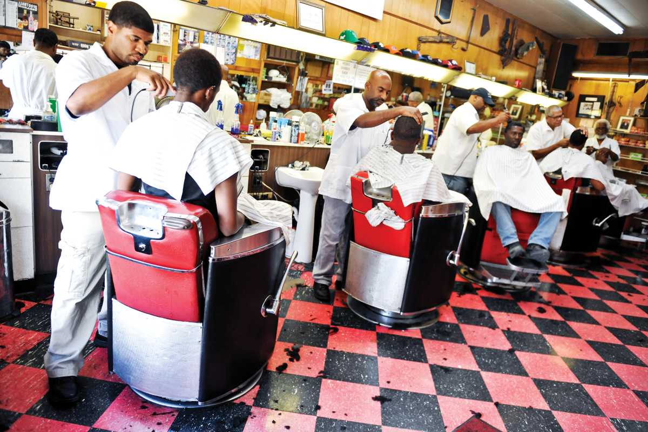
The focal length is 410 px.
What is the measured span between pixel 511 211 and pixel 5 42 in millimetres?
4939

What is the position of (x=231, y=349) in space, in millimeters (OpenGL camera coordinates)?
(-351, -507, -1577)

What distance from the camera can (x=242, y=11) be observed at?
3994mm

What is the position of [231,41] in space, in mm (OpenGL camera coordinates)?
(-1000, 1892, -4496)

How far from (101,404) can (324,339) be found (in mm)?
1094

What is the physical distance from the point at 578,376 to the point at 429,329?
2.65 feet

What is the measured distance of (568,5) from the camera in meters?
5.92

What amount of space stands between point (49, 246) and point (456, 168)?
3.13m

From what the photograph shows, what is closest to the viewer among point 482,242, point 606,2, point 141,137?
point 141,137

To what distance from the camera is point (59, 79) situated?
1486 mm

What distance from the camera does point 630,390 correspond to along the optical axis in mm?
2178

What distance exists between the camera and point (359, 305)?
2.67m

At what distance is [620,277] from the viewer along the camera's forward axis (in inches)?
157

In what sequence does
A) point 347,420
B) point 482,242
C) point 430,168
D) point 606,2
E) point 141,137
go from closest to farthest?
1. point 141,137
2. point 347,420
3. point 430,168
4. point 482,242
5. point 606,2

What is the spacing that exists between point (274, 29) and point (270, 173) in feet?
4.81

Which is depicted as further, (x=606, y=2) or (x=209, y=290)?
(x=606, y=2)

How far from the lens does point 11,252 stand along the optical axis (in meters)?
2.11

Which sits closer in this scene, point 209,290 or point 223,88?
point 209,290

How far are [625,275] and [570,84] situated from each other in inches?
220

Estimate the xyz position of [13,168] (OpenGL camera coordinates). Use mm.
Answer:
(-1628, 247, -2168)

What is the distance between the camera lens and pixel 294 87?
5188 mm

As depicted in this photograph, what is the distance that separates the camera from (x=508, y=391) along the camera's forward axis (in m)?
2.03

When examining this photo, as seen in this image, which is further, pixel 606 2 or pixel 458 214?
pixel 606 2
